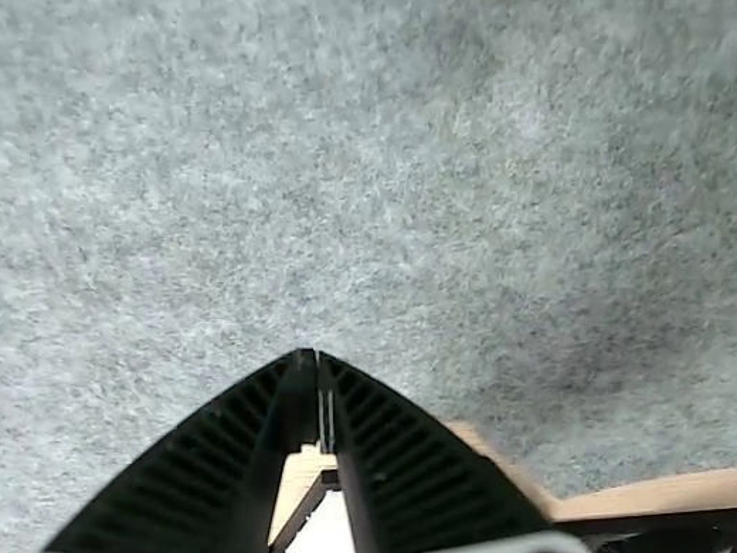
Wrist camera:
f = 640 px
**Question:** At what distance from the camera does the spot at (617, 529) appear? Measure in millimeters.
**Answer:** Maybe 290 millimeters.

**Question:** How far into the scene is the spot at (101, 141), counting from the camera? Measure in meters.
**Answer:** 0.169 meters from the camera.

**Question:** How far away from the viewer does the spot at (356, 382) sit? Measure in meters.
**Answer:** Its depth is about 0.121 meters.

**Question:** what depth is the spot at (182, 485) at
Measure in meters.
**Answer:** Estimated at 0.092 meters.

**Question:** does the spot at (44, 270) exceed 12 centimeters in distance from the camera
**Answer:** yes

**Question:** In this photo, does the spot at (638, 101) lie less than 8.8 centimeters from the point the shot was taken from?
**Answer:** no

